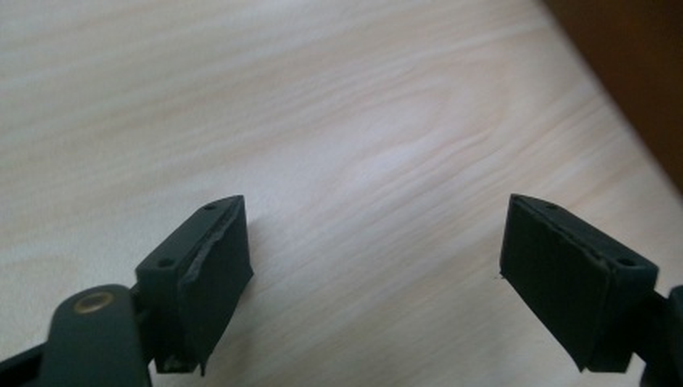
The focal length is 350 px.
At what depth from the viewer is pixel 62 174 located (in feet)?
0.356

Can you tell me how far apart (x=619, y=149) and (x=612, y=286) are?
10.8cm

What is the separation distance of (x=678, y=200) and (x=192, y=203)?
182 millimetres

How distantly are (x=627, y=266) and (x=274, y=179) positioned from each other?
93mm

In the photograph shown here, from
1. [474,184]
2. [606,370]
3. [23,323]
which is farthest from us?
[474,184]

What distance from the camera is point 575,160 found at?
0.444 ft

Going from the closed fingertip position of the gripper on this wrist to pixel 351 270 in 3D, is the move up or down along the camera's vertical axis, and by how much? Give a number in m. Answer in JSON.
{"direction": "down", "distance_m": 0.018}

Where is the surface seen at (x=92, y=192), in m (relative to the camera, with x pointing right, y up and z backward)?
(-0.077, 0.000, -0.108)

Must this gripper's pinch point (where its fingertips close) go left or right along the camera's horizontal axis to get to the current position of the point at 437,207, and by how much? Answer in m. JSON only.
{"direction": "right", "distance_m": 0.023}

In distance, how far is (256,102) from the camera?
0.125 m

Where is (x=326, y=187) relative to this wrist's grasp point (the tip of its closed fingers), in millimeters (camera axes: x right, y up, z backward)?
(-15, 8, -7)

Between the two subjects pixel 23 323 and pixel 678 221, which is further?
pixel 678 221

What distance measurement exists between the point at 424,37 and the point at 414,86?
24 mm

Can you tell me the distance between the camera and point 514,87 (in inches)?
5.58

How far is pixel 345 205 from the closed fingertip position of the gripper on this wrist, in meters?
0.011

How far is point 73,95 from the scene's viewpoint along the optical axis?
0.116 m

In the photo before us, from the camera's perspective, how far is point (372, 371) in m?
0.104

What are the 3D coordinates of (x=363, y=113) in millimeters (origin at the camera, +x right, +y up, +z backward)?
(9, 29, -129)

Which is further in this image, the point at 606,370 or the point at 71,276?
the point at 71,276

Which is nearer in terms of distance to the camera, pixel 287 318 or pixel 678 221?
pixel 287 318

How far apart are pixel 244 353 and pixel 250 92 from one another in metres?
0.086

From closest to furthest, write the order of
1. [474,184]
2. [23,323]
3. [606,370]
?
[606,370]
[23,323]
[474,184]

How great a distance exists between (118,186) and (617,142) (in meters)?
0.187

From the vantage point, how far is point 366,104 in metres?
0.131

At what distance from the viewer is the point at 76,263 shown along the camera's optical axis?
0.102 m

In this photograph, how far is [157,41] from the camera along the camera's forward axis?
12.6 centimetres

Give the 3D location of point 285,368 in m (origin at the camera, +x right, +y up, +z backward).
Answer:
(-0.016, -0.051, -0.101)
